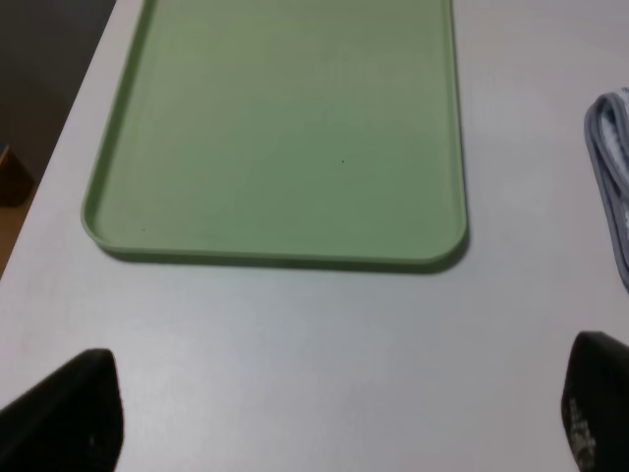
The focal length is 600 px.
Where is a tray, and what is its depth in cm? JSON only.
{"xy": [282, 132], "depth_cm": 44.7}
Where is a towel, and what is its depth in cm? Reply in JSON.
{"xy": [607, 115], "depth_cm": 42.4}
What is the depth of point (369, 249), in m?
0.39
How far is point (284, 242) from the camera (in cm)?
39.7
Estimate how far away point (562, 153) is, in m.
0.44
